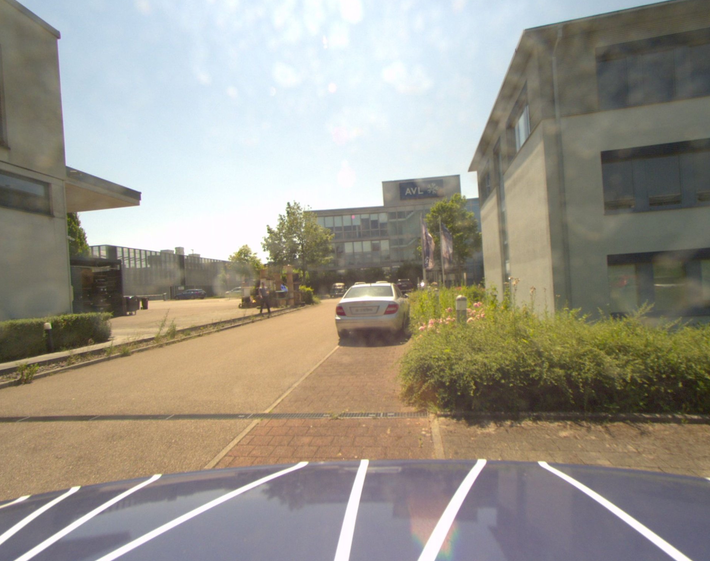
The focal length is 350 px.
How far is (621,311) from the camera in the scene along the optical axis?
34.3 feet

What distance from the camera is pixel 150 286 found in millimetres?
62470

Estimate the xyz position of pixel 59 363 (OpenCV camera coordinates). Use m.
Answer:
(-6.46, 1.82, 7.75)

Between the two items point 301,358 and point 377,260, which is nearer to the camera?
point 301,358

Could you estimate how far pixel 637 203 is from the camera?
10.4 meters

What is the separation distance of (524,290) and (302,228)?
89.5 feet

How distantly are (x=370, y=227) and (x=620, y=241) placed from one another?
36.8 m

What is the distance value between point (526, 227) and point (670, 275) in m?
4.59

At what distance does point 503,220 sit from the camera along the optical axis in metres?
18.2

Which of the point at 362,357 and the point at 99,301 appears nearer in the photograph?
the point at 362,357

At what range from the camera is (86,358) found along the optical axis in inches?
321

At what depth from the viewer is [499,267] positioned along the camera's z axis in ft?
61.3

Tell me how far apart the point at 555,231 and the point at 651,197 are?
9.83 ft

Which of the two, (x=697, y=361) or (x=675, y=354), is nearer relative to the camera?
(x=675, y=354)

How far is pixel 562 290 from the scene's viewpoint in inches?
419

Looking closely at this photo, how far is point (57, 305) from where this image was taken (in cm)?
1000

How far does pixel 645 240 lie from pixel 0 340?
16621mm

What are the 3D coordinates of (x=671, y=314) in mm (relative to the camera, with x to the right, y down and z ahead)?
(9563, 1024, 10143)

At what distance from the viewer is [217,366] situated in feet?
24.2

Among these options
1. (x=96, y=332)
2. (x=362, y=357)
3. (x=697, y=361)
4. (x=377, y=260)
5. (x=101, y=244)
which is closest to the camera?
(x=697, y=361)

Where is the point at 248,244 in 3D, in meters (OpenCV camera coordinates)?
(-13.50, -4.47, 44.82)

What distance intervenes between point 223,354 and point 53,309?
5.33 m

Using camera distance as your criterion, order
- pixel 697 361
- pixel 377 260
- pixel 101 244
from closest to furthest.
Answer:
pixel 697 361, pixel 377 260, pixel 101 244
